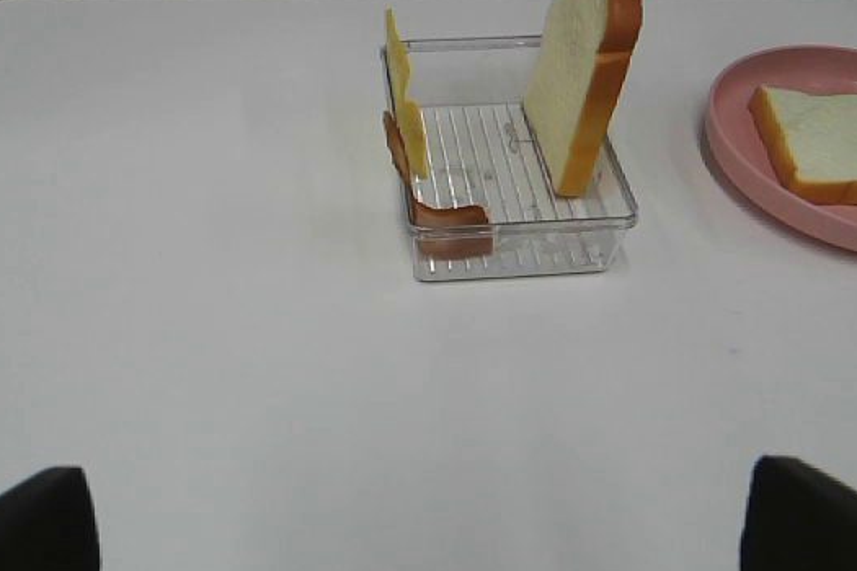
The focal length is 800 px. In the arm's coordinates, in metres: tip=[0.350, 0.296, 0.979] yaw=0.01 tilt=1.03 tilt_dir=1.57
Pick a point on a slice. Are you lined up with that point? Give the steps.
Slice: at (591, 28)
Where the gripper would land if lowered straight down: below the picture
Gap right in the picture ≈ 0.107 m
Gap up in the picture ≈ 0.366 m
Picture right, in the arm's axes = (cos(yaw), sin(yaw)) = (cos(0.01), sin(0.01)) = (1.000, 0.010)
Picture up, in the arm's axes = (-sin(yaw), cos(yaw)) = (-0.010, 1.000)
Move = gap right × picture right + gap up × picture up = 0.107 × (1.000, 0.010) + 0.366 × (-0.010, 1.000) = (0.103, 0.367) m
Target = tip + move = (0.350, 0.296) + (0.103, 0.367) = (0.453, 0.663) m
Length of the move = √(0.103² + 0.367²) = 0.381 m
Lined up (within 0.02 m)? 0.381 ≥ 0.02, so no
